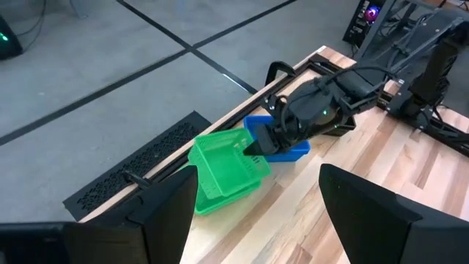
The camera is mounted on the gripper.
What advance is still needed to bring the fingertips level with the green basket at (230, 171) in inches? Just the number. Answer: 15.1
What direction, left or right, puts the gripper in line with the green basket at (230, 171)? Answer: left
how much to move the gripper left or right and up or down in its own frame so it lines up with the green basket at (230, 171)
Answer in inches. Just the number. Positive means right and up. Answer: (-1.0, -8.2)
